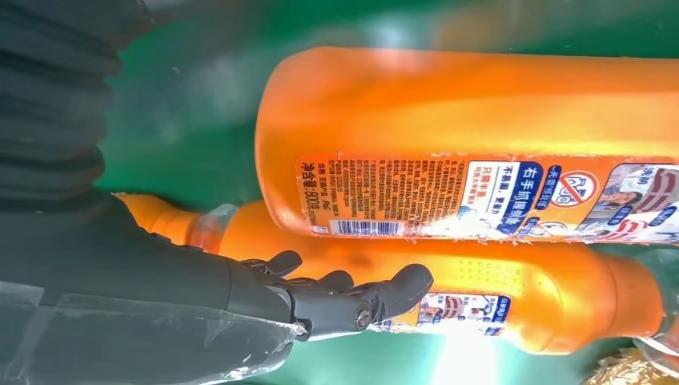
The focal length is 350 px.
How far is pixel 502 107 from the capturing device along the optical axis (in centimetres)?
13.3

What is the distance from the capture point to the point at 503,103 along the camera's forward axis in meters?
0.13

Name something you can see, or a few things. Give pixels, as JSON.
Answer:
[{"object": "bottle", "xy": [520, 308]}]

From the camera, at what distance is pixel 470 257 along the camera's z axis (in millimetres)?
200

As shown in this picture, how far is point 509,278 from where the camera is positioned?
0.20 m

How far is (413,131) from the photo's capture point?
0.14 metres
